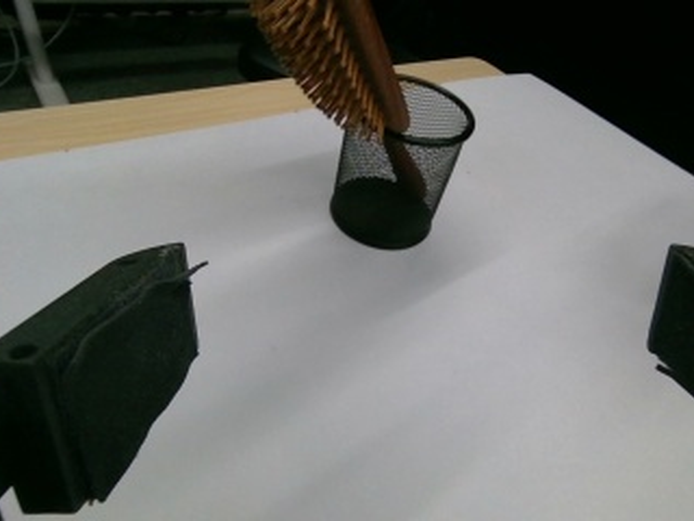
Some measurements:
Less than 0.6 m between the lens and the surface at x=621, y=348? (Y/N) Y.
In three-dimensional space, how far apart are the surface at x=9, y=40 and the surface at x=354, y=35? 1.913 m.
The surface at x=35, y=242 and the surface at x=621, y=348: distance? 0.401 m.
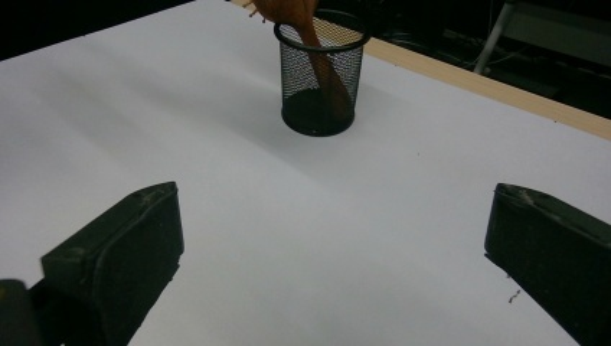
Less than 0.6 m between the lens and the surface at x=324, y=77? (Y/N) Y.
In three-dimensional space, how far apart are the surface at x=46, y=247 and the surface at x=65, y=110? 0.186 m.
The surface at x=368, y=170 and the surface at x=324, y=77: distance? 0.096 m.
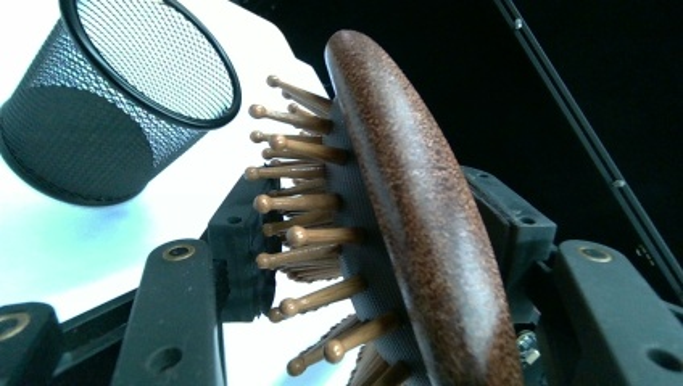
Less than 0.29 m between the lens and the surface at x=60, y=304? (Y/N) Y.
In three-dimensional space, how far apart are the surface at x=429, y=28 and the surface at x=540, y=92? 0.428 m.
The surface at x=192, y=221 and the surface at x=60, y=304: distance? 0.098 m.
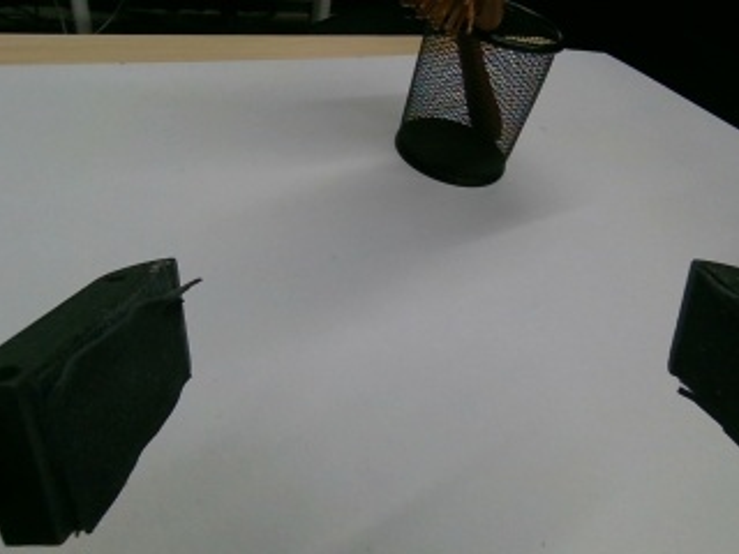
Less than 0.6 m between the lens and the surface at x=114, y=42? (Y/N) Y.
In three-dimensional space, how far apart are the surface at x=255, y=111 and the surface at x=114, y=42? 0.173 m.
The surface at x=1, y=220 and the surface at x=723, y=241: distance? 0.457 m.
